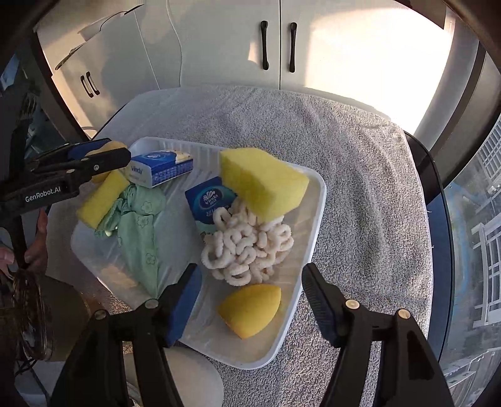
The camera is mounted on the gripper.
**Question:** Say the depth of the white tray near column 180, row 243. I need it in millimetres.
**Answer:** Roughly 191 mm from the viewpoint.

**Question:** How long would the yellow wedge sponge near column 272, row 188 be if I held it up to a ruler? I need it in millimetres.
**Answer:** around 70 mm

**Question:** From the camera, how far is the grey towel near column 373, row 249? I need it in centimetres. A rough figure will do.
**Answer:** It's roughly 17 cm from the lens.

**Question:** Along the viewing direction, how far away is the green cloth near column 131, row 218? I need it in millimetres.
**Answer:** Depth: 170 mm.

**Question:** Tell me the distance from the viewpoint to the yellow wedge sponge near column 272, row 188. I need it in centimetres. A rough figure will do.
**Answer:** Close to 12 cm.

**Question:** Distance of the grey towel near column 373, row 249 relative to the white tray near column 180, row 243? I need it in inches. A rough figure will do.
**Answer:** Looks like 8 in.

